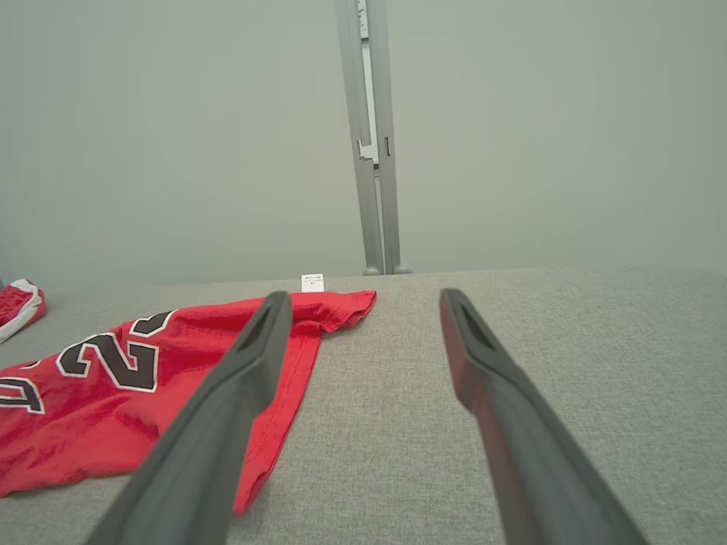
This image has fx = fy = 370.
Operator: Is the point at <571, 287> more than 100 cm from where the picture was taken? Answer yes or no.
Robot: no
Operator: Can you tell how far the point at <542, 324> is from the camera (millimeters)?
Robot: 359 mm
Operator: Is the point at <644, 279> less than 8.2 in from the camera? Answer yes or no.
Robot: no
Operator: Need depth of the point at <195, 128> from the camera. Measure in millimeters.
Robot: 717 mm
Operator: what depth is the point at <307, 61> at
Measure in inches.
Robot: 25.6 in
